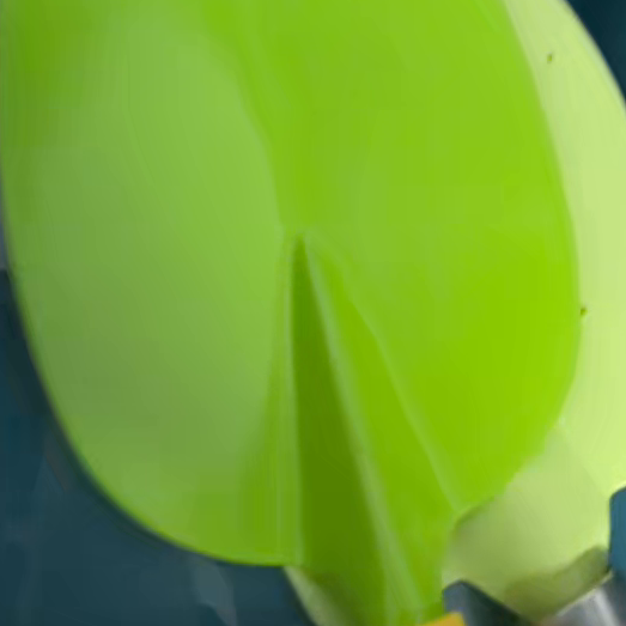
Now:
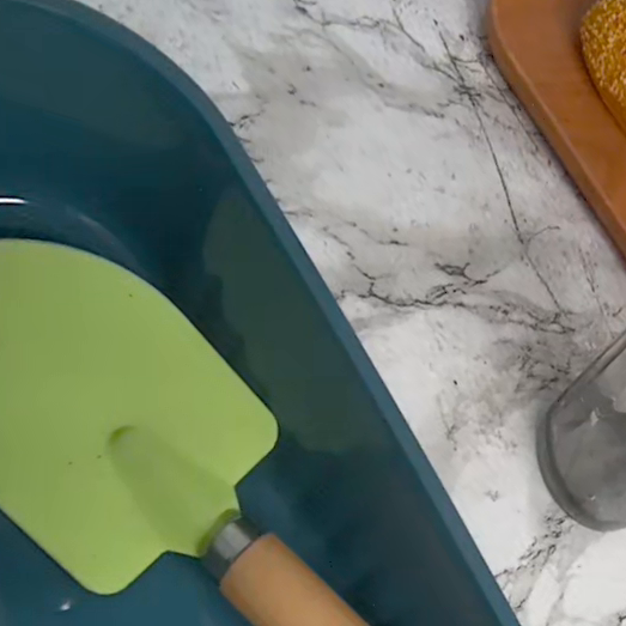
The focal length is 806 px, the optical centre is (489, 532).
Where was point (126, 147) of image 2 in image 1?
out of view
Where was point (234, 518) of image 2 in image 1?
[599, 572]
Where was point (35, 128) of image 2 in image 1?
out of view
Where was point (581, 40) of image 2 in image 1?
out of view
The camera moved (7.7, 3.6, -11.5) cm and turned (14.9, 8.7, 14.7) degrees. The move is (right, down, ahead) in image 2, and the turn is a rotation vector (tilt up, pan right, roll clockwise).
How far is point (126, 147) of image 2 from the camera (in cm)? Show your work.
Match in image 1: out of view, so can't triangulate
Depth ~ 22.2 cm
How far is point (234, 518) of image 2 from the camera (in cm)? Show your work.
Match in image 1: (599, 572)
Lens distortion: small
Without the rotation = (599, 572) rotated by (-14.9, -8.7, -14.7) degrees = (513, 771)
Disparity in x = 513 - 234 = 279 px
Pixels from centre = 513 - 489 = 24 px
Depth = (focal length * move right - pixels from centre * move ahead) / disparity = (806 * 7.7 - 24 * (-11.5)) / 279 = (6206.2 - (-276)) / 279 = 6482.2 / 279 = 23.2 cm
